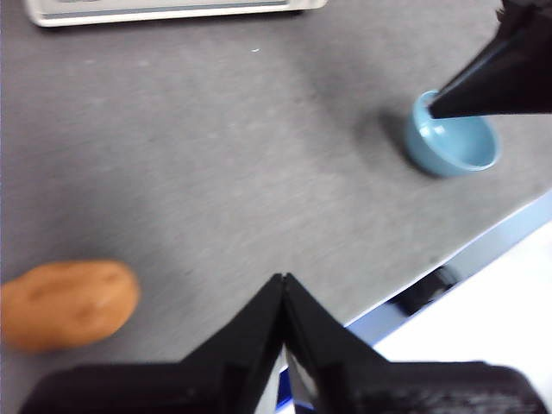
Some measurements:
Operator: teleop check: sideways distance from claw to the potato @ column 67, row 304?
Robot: 15.0 centimeters to the left.
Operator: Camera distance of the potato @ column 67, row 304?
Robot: 27.3 centimeters.
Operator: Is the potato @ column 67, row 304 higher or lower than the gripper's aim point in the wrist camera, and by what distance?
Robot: 8.7 centimeters down.
